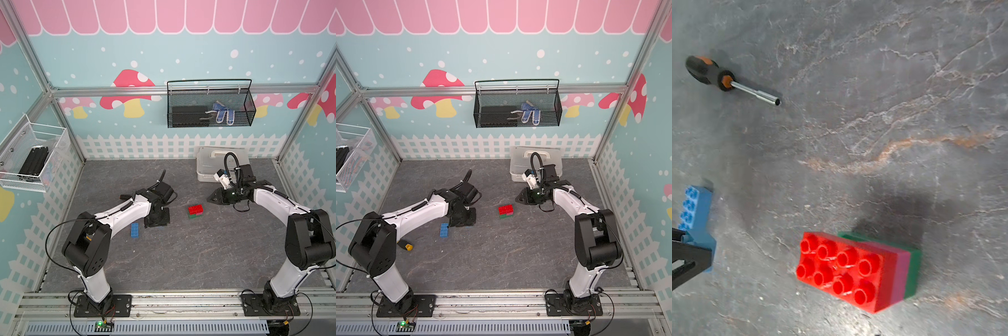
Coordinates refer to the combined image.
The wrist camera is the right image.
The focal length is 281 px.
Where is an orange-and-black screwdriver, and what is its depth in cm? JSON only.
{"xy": [727, 80], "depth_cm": 36.0}
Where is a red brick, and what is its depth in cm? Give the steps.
Location: (844, 270)
Opposite edges: (798, 264), (907, 284)
Size in the image = √((907 - 798)² + (284 - 264)²) = 111 px
Actual size ≈ 7.3 cm
Distance from the camera = focal length · actual size / size in the image = 281 · 7.3 / 111 = 18.5 cm
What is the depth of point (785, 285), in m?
0.290
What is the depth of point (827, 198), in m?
0.262
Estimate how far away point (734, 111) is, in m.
0.373
